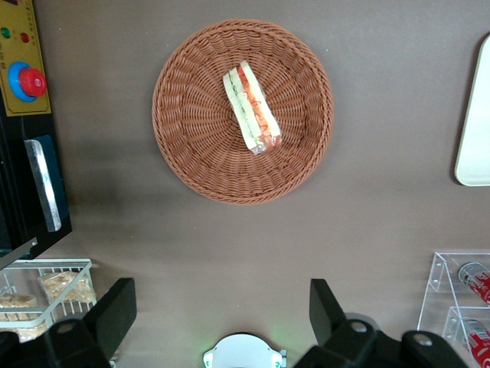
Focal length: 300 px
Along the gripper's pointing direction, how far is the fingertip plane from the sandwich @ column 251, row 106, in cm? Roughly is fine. 30 cm.
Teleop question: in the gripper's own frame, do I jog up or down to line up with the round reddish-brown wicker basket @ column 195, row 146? Up.
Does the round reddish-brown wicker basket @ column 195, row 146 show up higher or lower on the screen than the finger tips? Higher.
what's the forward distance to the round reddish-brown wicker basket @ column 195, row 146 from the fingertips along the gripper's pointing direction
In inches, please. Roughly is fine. 16 in.
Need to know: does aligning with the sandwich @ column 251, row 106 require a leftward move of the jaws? No.
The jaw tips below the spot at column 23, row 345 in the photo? No.
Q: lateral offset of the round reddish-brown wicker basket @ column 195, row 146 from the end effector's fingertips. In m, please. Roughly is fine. 0.08 m to the left.
